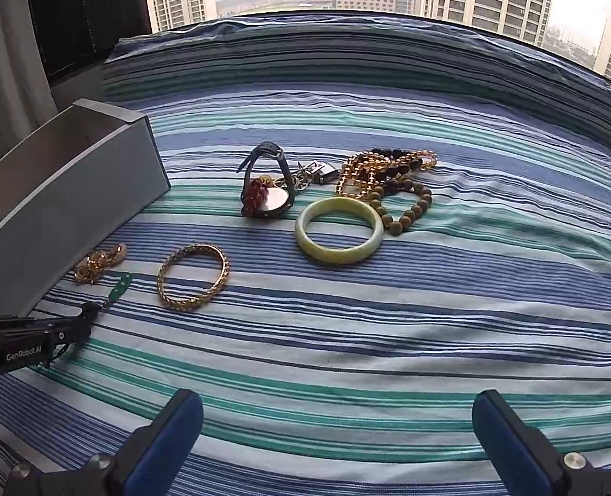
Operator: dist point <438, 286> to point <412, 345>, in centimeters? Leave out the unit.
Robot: 5.8
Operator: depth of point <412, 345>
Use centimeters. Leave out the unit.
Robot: 21.3
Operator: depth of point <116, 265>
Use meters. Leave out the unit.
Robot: 0.289
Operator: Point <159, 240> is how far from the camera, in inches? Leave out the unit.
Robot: 12.0
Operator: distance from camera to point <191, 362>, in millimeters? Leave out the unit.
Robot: 217
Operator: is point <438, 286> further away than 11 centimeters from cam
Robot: Yes
